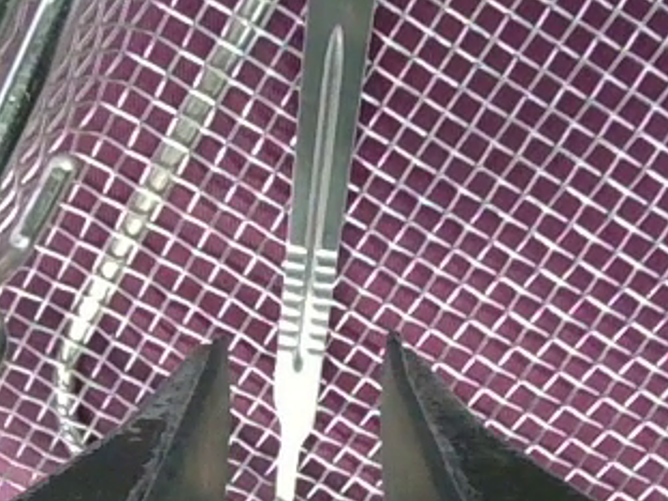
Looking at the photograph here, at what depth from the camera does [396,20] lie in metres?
0.162

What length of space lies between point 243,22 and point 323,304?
54 mm

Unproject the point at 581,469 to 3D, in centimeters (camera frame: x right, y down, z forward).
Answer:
(5.0, 4.4, 18.8)

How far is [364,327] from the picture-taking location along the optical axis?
180 millimetres

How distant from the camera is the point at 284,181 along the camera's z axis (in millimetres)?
170

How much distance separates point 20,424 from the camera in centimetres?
19.0

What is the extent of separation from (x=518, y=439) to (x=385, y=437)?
5.2cm

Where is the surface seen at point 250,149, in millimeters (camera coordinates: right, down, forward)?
(-15, -18, 169)

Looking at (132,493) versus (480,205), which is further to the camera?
(480,205)

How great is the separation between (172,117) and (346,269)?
0.141 ft

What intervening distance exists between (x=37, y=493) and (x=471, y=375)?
110mm

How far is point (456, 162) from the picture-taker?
168mm

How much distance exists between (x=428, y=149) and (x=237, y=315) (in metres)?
0.049

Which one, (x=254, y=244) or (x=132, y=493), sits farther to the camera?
(x=254, y=244)

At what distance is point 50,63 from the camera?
0.102m

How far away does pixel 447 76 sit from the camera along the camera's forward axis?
0.535 feet

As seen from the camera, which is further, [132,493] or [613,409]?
[613,409]

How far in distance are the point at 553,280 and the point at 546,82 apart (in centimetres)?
3.7

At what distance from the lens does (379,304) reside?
17.8cm

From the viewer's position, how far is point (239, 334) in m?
0.180

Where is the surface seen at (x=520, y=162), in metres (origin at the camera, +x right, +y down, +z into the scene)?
(0.033, -0.016, 0.167)
